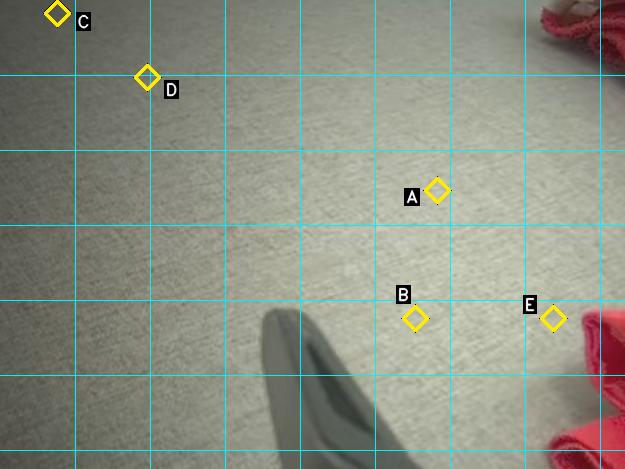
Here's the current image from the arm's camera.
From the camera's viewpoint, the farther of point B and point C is point C.
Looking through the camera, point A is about 264 millimetres away.
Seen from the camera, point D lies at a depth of 273 millimetres.
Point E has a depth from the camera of 228 millimetres.
